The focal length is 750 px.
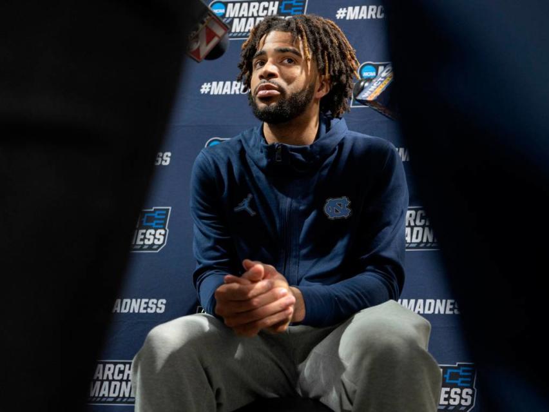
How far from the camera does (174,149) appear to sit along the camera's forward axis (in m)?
2.24

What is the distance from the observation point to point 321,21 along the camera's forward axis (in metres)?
1.83

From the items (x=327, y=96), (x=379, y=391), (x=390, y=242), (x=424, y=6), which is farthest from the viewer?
(x=424, y=6)

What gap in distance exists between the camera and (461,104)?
2.09m

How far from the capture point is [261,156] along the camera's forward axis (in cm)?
168

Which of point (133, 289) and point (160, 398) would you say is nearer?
point (160, 398)

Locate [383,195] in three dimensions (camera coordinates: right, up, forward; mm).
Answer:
(231, 22, 1590)

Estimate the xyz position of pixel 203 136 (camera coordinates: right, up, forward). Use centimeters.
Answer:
(-21, 21, 223)

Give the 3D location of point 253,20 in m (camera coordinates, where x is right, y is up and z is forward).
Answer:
(-0.06, 0.57, 2.33)

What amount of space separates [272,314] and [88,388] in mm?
973

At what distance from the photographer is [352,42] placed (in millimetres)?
2220

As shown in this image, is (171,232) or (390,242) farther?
(171,232)

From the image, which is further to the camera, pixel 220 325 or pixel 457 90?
pixel 457 90

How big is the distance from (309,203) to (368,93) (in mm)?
634

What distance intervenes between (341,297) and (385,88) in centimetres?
89

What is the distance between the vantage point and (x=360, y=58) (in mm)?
2198

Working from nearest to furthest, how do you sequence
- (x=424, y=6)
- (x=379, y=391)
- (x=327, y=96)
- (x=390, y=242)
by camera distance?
(x=379, y=391) < (x=390, y=242) < (x=327, y=96) < (x=424, y=6)

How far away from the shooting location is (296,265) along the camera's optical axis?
5.16 ft

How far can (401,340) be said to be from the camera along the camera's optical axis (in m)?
1.24

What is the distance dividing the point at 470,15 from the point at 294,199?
35.7 inches

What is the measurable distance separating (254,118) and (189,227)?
14.8 inches

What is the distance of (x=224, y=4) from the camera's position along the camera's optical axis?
2364 millimetres

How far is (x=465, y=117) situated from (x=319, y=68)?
52cm
